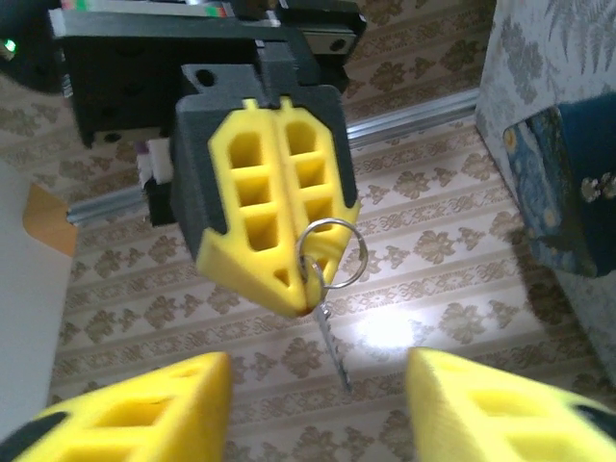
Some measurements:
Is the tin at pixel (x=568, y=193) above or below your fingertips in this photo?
The tin at pixel (x=568, y=193) appears above the fingertips in the photo.
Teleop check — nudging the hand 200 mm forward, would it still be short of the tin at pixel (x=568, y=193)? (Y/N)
Y.
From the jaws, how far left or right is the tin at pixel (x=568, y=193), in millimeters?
Just about 250 mm to the right.
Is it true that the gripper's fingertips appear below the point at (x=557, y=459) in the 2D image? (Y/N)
N.
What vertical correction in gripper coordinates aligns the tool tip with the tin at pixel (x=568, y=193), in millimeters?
Move the gripper 54 mm down.
